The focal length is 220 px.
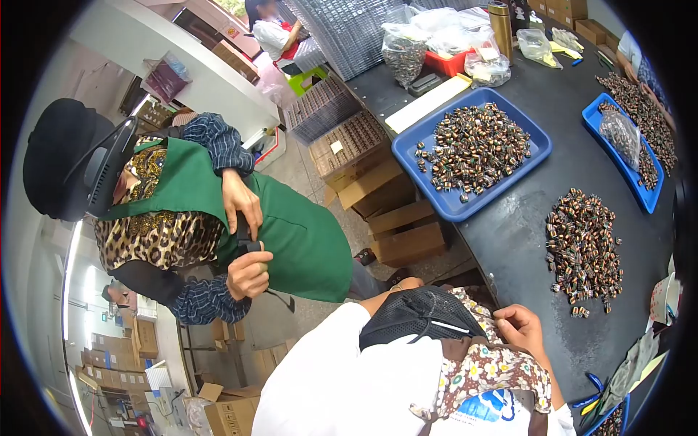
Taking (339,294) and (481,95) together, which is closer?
(481,95)

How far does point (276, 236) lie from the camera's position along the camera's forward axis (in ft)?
1.540

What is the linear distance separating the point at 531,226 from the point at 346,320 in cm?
39.8

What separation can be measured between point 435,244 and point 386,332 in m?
0.639

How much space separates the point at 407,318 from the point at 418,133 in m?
0.414

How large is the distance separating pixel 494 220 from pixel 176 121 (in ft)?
8.554

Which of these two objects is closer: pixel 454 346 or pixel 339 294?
pixel 454 346

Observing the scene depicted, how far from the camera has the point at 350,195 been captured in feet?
3.164

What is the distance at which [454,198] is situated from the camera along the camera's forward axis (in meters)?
0.421

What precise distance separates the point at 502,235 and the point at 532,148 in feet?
0.734

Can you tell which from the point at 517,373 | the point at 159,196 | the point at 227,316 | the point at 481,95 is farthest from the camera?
the point at 481,95

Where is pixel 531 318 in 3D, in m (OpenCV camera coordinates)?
(0.289, 0.142, 0.240)

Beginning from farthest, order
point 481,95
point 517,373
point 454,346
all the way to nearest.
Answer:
point 481,95 → point 454,346 → point 517,373

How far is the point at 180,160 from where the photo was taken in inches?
12.48

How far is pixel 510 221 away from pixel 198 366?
268.5 centimetres

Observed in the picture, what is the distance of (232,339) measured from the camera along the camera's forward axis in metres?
1.357

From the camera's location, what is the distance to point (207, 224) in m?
0.351

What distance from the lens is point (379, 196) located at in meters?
1.092

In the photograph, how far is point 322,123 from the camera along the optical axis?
3.120 feet

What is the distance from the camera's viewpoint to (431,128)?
1.571ft

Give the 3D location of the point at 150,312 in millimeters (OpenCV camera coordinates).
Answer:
(-1644, 702, 1204)

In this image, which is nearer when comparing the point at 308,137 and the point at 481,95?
the point at 481,95

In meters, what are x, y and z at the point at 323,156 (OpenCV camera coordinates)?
(-0.102, -0.307, 0.906)
